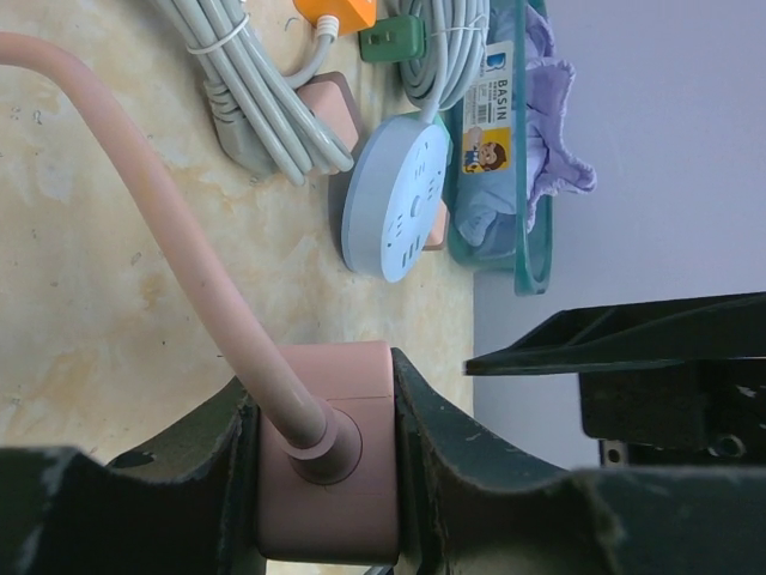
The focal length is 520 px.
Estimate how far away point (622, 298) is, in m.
0.661
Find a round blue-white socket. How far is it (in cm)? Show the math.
Position in the image: (395, 191)
Endpoints: (374, 276), (413, 118)
Span in the image = sqrt((413 - 374)^2 + (276 - 118)^2) = 163 px
True span: about 9.9 cm
Depth = focal length * true span / span in the image = 520 * 9.9 / 163 = 31.6 cm
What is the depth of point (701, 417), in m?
0.201
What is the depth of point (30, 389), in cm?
16.3
